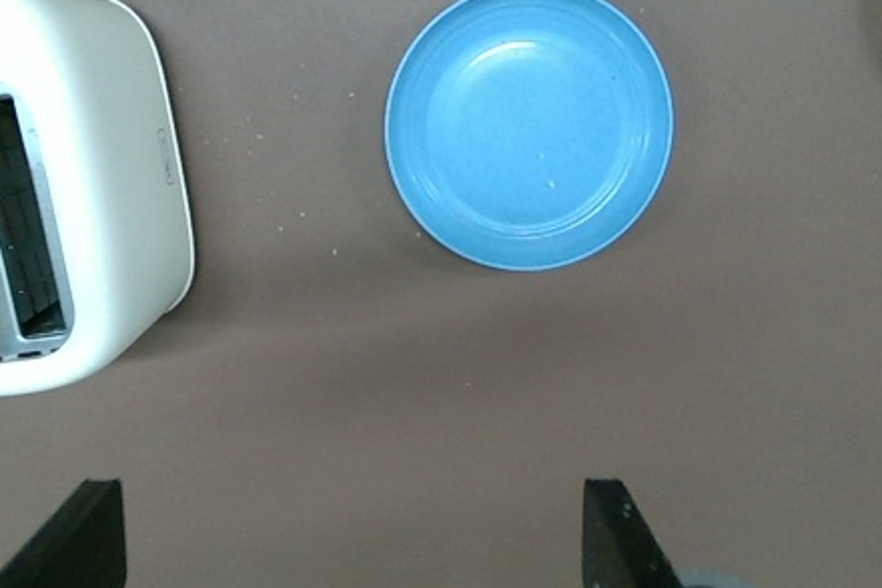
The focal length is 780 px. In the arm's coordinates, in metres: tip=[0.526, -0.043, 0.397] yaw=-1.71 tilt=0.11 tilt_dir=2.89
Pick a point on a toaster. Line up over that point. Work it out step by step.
Toaster: pixel (35, 81)
Spot straight below the gripper: (397, 181)
Offset right in the image: about -0.179 m
Offset up in the image: about 0.080 m
Image right, in the arm's axes = (cos(yaw), sin(yaw)) = (cos(-1.71), sin(-1.71)) = (-0.139, -0.990)
Image up, in the arm's axes = (-sin(yaw), cos(yaw)) = (0.990, -0.139)
Move = offset right * image right + offset up * image up = -0.179 * (-0.139, -0.990) + 0.080 * (0.990, -0.139) = (0.104, 0.166) m
Target = tip + move = (0.526, -0.043) + (0.104, 0.166) = (0.630, 0.123) m
Length of the move = sqrt(0.104^2 + 0.166^2) = 0.196 m
Lined up already (within 0.02 m)? 0.196 >= 0.02, so no
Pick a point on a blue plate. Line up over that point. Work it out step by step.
Blue plate: pixel (530, 121)
Spot straight below the gripper: (397, 181)
Offset right in the image: about 0.095 m
Offset up in the image: about 0.038 m
Image right, in the arm's axes = (cos(yaw), sin(yaw)) = (cos(-1.71), sin(-1.71)) = (-0.139, -0.990)
Image up, in the arm's axes = (-sin(yaw), cos(yaw)) = (0.990, -0.139)
Move = offset right * image right + offset up * image up = 0.095 * (-0.139, -0.990) + 0.038 * (0.990, -0.139) = (0.024, -0.099) m
Target = tip + move = (0.526, -0.043) + (0.024, -0.099) = (0.550, -0.142) m
Length of the move = sqrt(0.024^2 + (-0.099)^2) = 0.102 m
Lined up already (within 0.02 m)? 0.102 >= 0.02, so no
